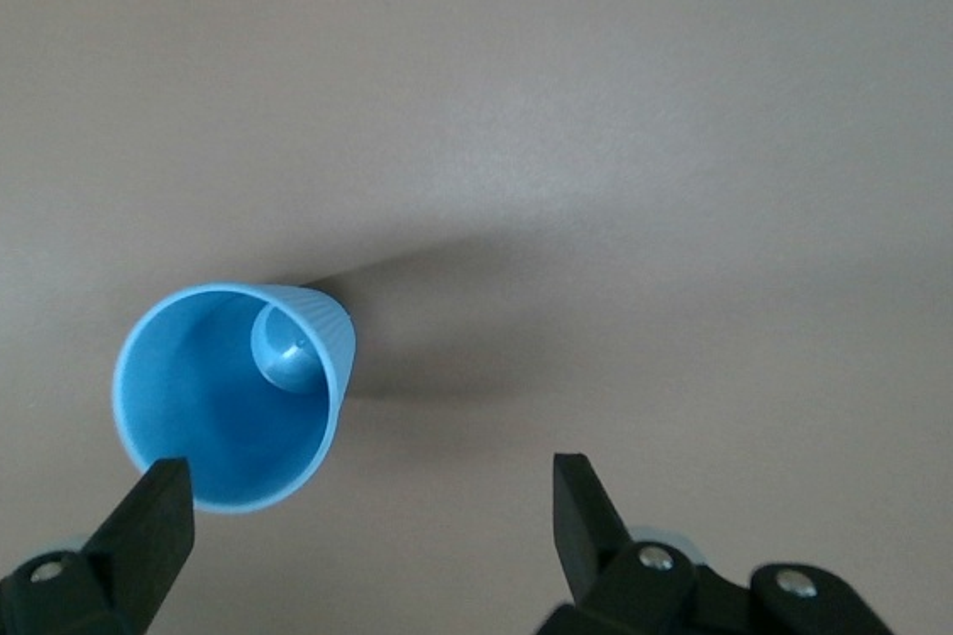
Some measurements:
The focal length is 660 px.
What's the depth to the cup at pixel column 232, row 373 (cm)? Its depth is about 32.3 cm.
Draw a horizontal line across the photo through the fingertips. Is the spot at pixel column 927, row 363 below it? No.
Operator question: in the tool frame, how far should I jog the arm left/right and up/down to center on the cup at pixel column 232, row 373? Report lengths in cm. It's 7.8 cm left and 2.8 cm down.
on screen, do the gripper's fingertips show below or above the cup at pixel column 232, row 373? The gripper's fingertips appear below the cup at pixel column 232, row 373 in the shot.
